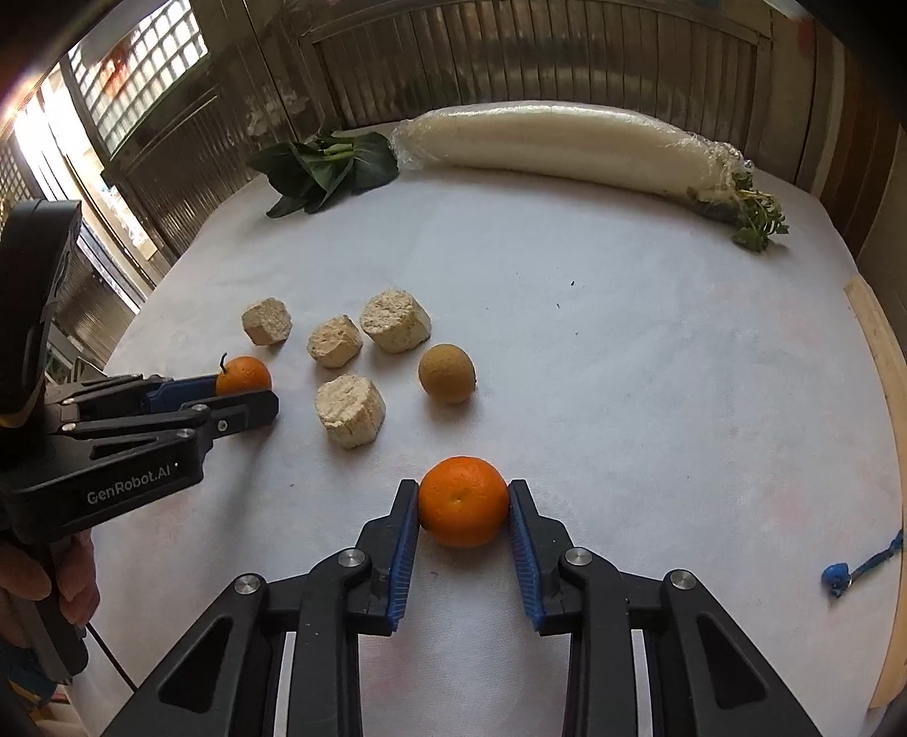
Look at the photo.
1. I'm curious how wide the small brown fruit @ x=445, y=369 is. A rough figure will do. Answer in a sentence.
The physical width of the small brown fruit @ x=445, y=369 comes out to 25 millimetres.
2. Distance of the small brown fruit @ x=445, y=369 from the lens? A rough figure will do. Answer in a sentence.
Seen from the camera, the small brown fruit @ x=445, y=369 lies at a depth of 139 millimetres.
